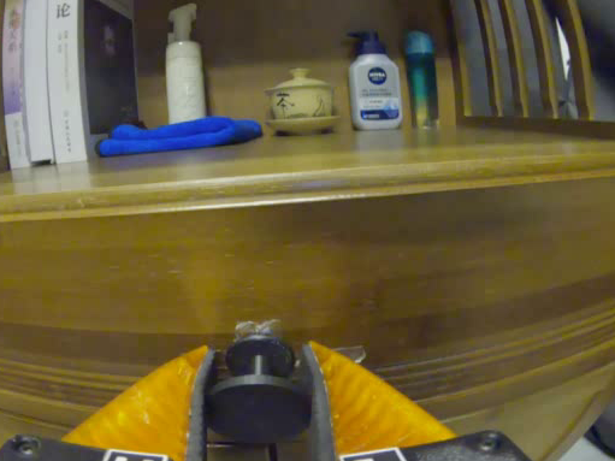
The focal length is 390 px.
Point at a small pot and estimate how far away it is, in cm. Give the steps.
Pixel: (305, 94)
Opposite edges: (267, 95), (334, 91)
Span in the image = √((334 - 267)² + (95 - 91)²) = 67 px
Real span ≈ 7.2 cm
Distance = focal length × real span / span in the image = 390 × 7.2 / 67 = 41.9 cm
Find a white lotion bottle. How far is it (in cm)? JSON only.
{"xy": [182, 64], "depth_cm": 42.0}
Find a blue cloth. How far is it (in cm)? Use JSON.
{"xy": [213, 130], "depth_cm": 34.4}
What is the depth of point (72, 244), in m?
0.136
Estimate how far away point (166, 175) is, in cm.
16.5
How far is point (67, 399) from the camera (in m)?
0.151
